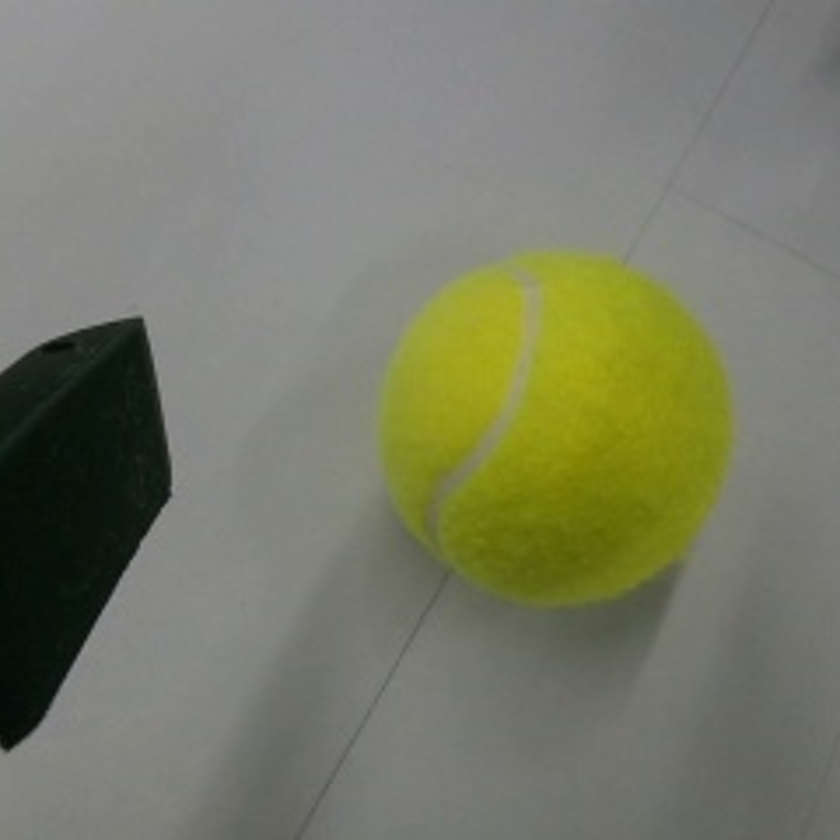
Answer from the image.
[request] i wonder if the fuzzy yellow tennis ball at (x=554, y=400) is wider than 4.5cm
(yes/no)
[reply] yes
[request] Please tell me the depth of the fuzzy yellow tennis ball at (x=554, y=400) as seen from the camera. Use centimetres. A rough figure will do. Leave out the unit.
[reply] 12
